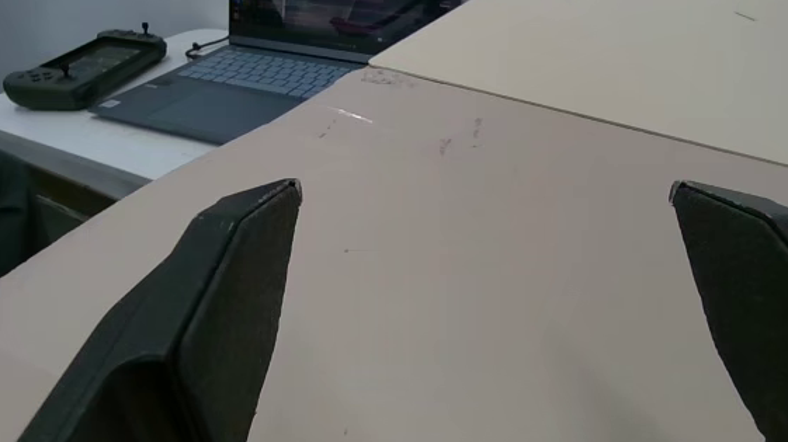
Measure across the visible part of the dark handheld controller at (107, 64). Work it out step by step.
True span ≈ 19.6 cm
Opposite edges: (17, 104), (162, 40)
Span in pixels = sqrt((162 - 17)^2 + (104 - 40)^2) = 158 px
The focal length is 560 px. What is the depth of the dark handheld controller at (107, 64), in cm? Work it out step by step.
Depth = focal length * true span / span in pixels = 560 * 19.6 / 158 = 69.5 cm
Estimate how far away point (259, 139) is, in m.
0.276
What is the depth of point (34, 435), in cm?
5.3
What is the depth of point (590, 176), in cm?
25.4
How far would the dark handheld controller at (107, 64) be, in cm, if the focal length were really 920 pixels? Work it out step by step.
Depth = focal length * true span / span in pixels = 920 * 19.6 / 158 = 114.1 cm
